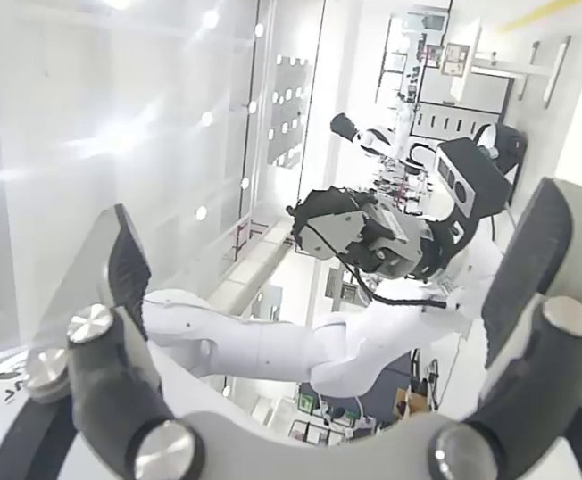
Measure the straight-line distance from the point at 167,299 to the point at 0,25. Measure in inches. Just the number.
194.4
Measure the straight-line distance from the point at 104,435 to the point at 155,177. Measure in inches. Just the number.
258.8
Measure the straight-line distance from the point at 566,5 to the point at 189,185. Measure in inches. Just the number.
230.8
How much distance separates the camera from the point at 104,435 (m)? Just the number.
0.072
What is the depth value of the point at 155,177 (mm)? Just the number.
6232
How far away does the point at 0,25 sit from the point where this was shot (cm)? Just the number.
401.4
